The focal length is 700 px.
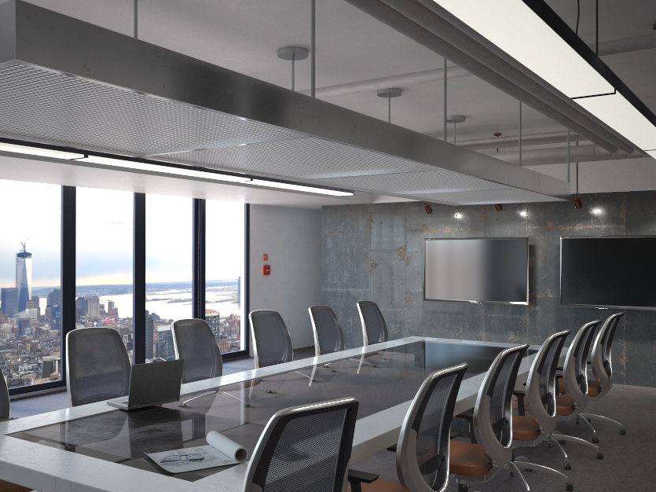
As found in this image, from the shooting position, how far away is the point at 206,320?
10.8 meters

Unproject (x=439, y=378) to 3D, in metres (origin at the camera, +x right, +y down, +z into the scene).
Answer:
(0.51, 0.61, 3.21)

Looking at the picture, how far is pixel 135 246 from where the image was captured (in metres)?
9.68

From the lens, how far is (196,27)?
509 cm

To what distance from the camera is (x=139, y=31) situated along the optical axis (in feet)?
17.0

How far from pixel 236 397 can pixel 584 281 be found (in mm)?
6216

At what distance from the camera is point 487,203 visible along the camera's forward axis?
26.7ft

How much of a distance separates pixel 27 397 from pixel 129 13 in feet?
17.2

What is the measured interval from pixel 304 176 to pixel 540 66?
290 centimetres

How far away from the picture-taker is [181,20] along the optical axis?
194 inches

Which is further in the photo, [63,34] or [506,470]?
[506,470]

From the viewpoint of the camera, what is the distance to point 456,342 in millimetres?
7549

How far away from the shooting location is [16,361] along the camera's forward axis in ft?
26.9

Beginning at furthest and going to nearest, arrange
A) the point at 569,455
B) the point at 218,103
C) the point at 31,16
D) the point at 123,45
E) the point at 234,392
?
the point at 569,455, the point at 234,392, the point at 218,103, the point at 123,45, the point at 31,16

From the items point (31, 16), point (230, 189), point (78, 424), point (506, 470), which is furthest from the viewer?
point (230, 189)

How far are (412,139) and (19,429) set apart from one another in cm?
285

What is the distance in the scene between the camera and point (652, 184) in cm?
898

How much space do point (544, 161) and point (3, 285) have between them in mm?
6501

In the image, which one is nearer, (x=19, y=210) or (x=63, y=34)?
(x=63, y=34)

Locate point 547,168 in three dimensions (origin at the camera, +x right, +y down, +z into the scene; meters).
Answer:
(3.06, -1.08, 9.73)

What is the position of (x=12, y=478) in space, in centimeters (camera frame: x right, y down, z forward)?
(-141, 104, 311)

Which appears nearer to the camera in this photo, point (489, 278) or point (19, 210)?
point (19, 210)

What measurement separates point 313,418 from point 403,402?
6.58 feet
